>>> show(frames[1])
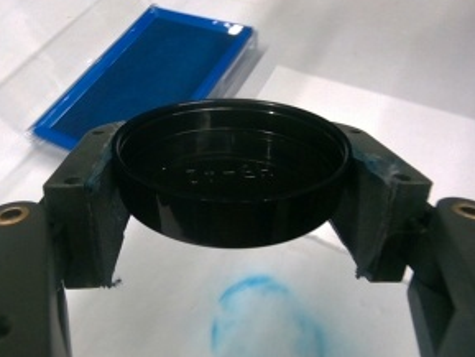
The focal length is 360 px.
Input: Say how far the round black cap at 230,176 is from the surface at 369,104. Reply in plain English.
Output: ~148 mm
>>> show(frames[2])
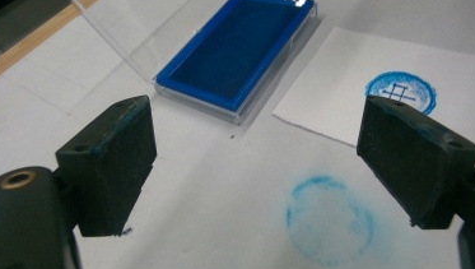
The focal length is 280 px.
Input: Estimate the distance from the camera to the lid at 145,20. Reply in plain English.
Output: 311 mm or so.
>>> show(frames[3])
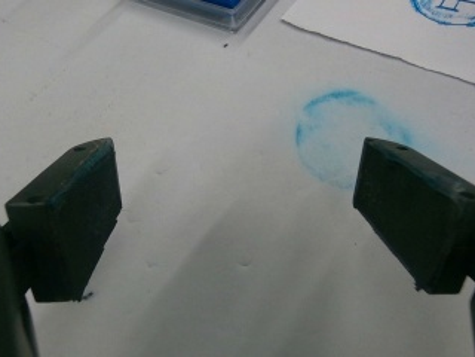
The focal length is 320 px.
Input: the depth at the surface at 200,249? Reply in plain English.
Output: Around 123 mm.
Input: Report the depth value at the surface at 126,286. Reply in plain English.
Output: 119 mm, roughly.
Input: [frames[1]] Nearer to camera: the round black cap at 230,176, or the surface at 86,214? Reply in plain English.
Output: I'd say the surface at 86,214.
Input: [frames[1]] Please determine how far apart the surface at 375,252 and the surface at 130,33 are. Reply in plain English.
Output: roughly 224 mm
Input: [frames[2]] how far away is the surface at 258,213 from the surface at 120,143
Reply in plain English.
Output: Straight line: 106 mm.
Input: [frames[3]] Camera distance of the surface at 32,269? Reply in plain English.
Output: 68 mm.
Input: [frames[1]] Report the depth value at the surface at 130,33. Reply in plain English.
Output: Roughly 240 mm.
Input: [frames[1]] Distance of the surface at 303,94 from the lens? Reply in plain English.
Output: Around 223 mm.
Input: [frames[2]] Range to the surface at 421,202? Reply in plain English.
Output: Close to 69 mm.
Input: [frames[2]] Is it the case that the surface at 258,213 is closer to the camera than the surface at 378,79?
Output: yes
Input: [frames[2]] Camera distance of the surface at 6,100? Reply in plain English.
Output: Around 294 mm.
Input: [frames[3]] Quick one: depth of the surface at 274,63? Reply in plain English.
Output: 162 mm or so.
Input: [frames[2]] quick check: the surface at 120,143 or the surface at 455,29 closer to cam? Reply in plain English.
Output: The surface at 120,143 is closer.
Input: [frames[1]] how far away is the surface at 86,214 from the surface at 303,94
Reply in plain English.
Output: It comes to 179 mm.
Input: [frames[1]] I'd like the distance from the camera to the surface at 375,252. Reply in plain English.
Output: Depth: 80 mm.
